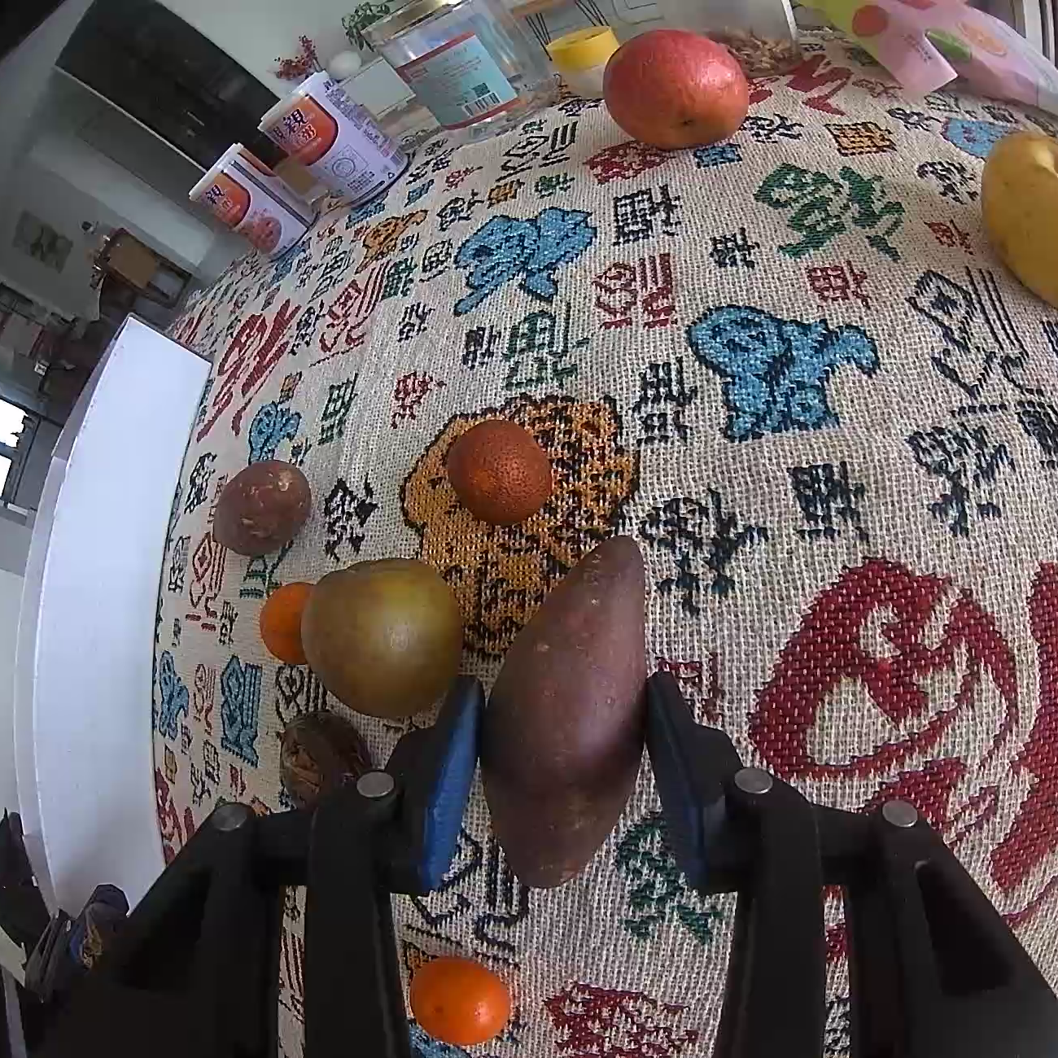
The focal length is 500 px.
<question>Assess: is the purple sweet potato too wide for a finger spread of 2 centimetres?</question>
<answer>yep</answer>
<question>Which way, left or right, should the brown-green pear be dragged across the image to reach the purple sweet potato?</question>
<answer>right</answer>
